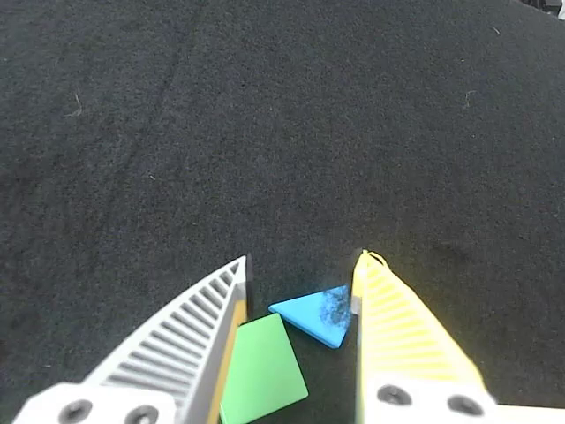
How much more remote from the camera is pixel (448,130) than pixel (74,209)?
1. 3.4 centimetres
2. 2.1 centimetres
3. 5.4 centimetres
3
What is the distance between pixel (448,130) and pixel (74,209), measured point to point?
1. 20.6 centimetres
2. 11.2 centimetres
1
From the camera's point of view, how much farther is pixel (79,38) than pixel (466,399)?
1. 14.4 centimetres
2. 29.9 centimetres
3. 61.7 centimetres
1
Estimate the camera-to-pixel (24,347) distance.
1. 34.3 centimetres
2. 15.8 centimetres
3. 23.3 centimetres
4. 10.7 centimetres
2
